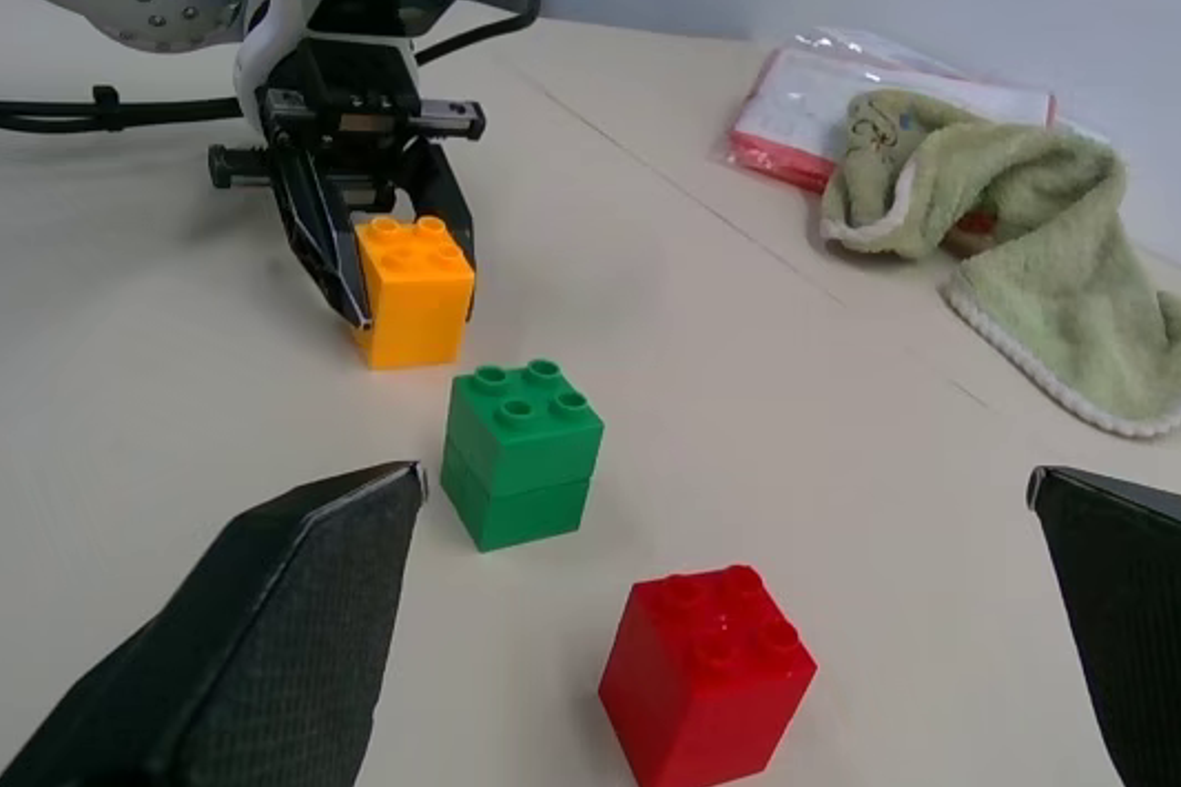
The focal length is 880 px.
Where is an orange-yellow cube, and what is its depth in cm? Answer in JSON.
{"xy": [417, 271], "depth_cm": 27.6}
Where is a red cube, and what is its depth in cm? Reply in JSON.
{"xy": [710, 670], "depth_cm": 17.7}
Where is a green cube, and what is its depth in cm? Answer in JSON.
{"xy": [521, 426], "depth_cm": 22.4}
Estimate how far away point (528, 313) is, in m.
0.35
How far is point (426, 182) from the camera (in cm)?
32.0
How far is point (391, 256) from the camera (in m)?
0.28
